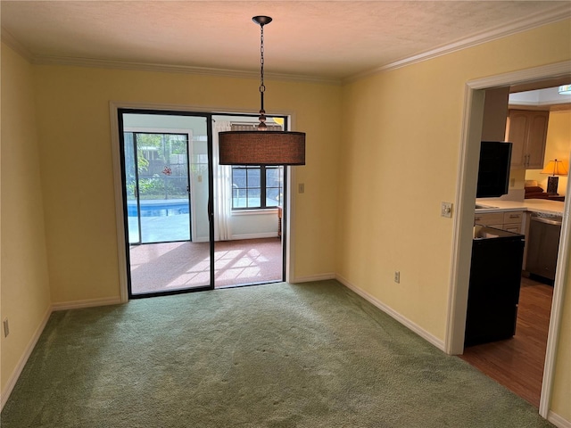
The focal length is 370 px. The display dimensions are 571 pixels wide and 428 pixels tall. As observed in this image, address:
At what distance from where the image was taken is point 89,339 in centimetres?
324

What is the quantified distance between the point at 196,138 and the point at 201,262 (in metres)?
1.62

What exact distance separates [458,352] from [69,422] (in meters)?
2.85

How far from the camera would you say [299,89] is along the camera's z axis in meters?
4.32

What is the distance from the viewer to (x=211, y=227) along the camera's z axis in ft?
14.4

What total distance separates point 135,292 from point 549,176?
6848 mm

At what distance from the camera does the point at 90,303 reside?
3928mm

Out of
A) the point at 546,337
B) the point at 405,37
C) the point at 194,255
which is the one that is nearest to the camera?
the point at 405,37

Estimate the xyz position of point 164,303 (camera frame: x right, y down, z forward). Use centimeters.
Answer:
(-130, 97, 402)

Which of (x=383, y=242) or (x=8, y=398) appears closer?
(x=8, y=398)

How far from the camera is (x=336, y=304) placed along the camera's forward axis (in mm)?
4051

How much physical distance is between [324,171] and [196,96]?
1710 mm

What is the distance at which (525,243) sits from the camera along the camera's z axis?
4.90 meters

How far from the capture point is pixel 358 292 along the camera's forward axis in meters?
4.36

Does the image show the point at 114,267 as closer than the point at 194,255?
Yes

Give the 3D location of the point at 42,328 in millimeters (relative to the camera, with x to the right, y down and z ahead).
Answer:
(-2198, 1037, 3373)

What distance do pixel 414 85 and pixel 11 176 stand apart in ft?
11.0

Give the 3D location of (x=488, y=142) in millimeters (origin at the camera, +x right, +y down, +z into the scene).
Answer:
(1786, -632, 3283)

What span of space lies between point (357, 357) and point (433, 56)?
2.53 m

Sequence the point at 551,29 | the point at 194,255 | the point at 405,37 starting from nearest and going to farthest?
the point at 551,29 → the point at 405,37 → the point at 194,255

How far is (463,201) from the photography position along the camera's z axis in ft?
9.44

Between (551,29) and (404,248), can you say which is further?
(404,248)

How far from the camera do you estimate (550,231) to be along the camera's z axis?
461 centimetres
